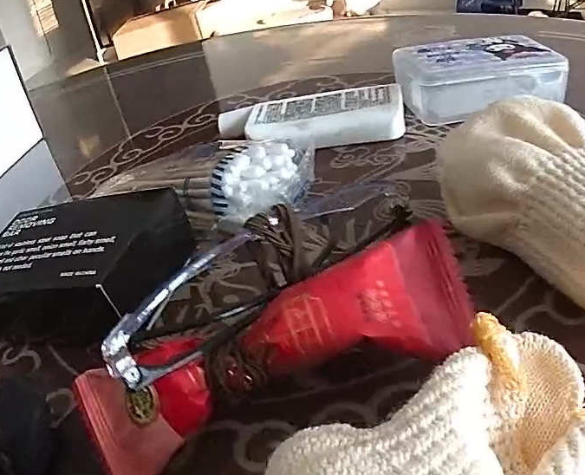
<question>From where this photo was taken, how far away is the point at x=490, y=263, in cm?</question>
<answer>It's about 19.5 cm away.</answer>
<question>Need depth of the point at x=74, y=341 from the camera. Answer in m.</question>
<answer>It's roughly 0.217 m from the lens.</answer>
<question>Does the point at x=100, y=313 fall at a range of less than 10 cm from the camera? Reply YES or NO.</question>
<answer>NO</answer>
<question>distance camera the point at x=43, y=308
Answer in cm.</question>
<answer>It's about 21.1 cm away.</answer>
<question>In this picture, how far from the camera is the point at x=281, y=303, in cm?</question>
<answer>It's about 15.1 cm away.</answer>
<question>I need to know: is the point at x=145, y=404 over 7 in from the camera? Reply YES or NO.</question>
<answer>NO</answer>
